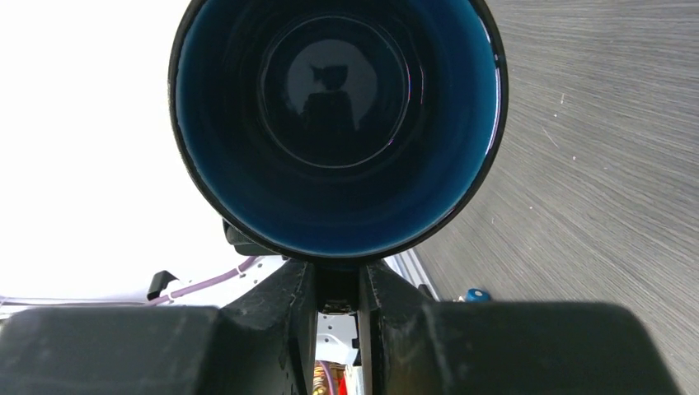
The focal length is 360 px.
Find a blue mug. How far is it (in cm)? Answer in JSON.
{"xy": [338, 95], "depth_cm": 14.2}
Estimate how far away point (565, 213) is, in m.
0.351
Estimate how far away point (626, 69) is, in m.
0.301
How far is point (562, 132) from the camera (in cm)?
36.1
